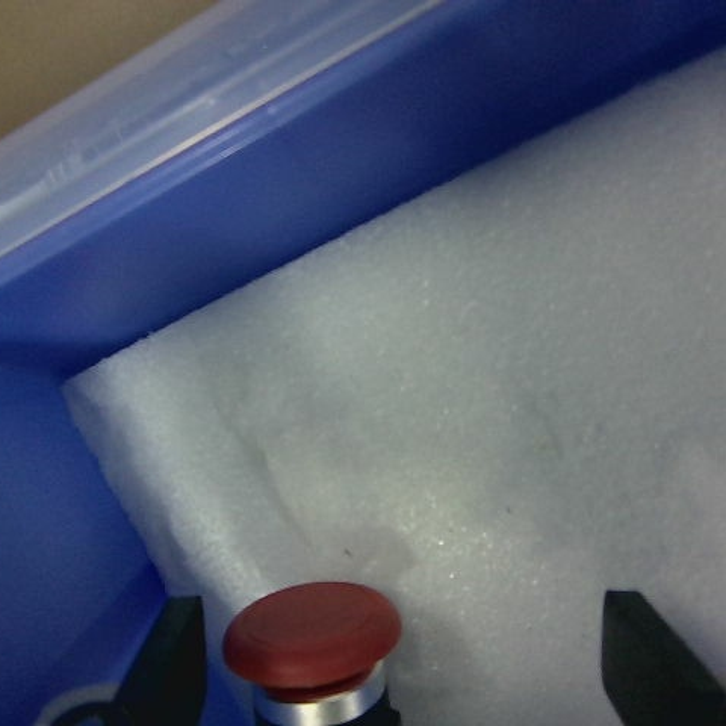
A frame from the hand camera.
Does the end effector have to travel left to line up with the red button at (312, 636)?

Yes

